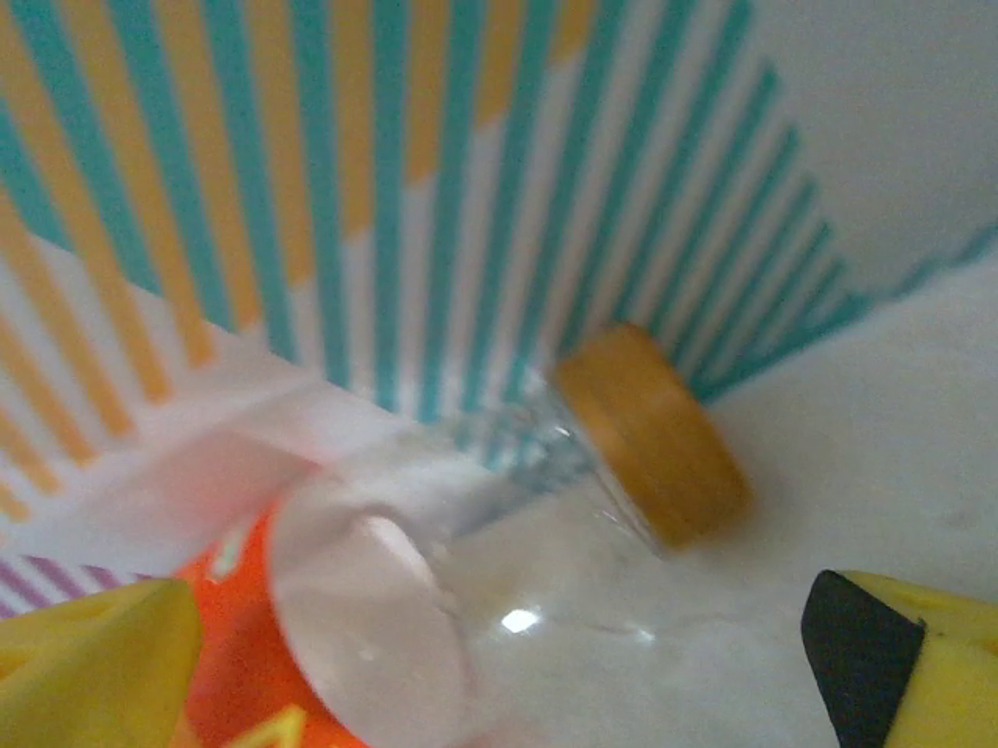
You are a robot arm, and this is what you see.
gripper tip distance to the orange cap at 655,438 - 43 millimetres
